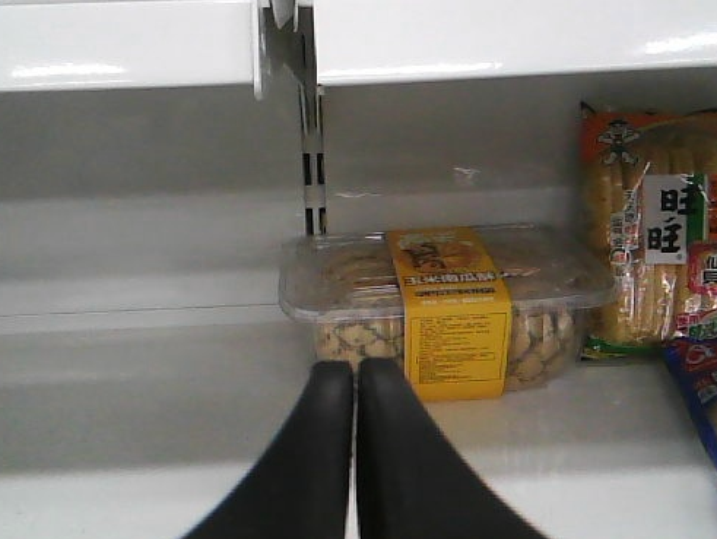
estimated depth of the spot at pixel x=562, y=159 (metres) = 0.617
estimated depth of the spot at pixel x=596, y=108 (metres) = 0.597
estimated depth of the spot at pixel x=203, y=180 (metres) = 0.621
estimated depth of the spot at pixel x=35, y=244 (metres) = 0.643
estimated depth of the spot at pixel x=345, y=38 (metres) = 0.212
